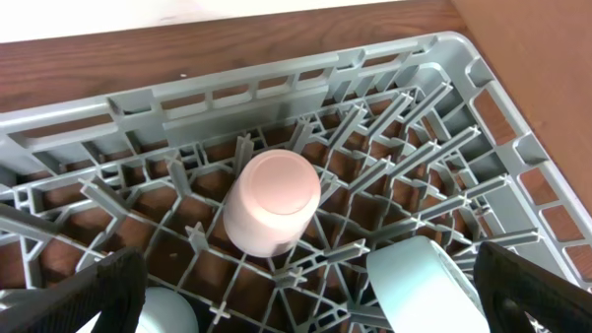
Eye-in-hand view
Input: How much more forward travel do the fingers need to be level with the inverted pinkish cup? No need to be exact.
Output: 11 centimeters.
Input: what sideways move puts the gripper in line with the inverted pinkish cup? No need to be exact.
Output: 3 centimeters left.
